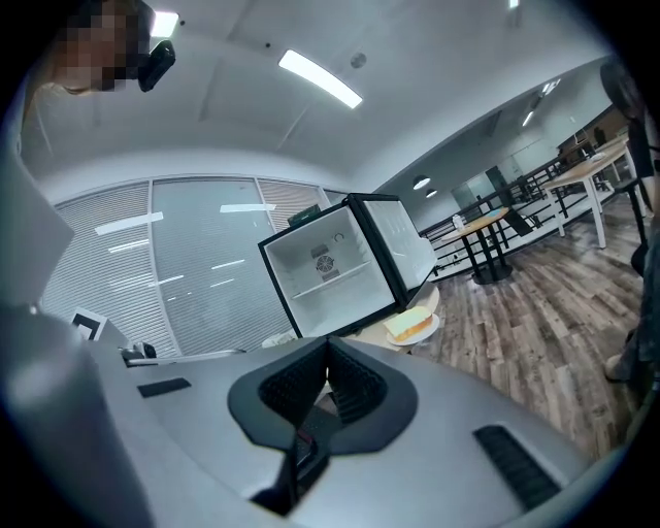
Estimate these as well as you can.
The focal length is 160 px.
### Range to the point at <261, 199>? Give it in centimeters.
164.7 cm

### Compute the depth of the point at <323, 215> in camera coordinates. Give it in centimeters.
60.7 cm

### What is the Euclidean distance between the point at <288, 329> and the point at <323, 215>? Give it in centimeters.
111.6 cm

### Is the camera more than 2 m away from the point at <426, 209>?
Yes

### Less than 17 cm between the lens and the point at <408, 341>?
No

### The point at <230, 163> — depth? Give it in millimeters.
1507 mm

